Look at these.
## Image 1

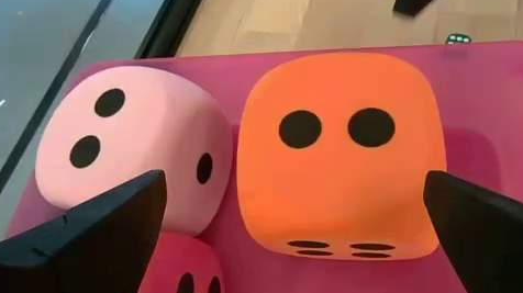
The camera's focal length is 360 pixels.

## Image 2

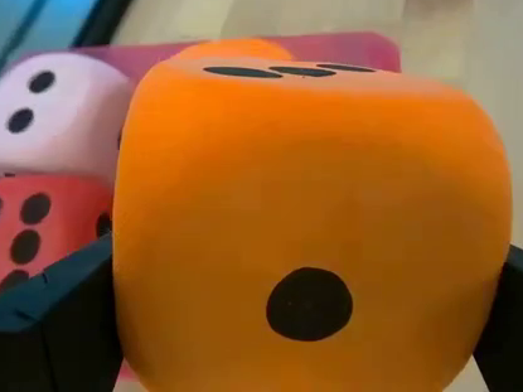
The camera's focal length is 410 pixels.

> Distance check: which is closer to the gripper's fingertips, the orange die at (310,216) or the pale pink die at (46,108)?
orange die
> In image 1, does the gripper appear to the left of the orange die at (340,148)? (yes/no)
yes
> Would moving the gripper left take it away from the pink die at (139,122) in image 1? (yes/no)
no
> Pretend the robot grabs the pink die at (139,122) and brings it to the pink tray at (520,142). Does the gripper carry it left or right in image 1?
right
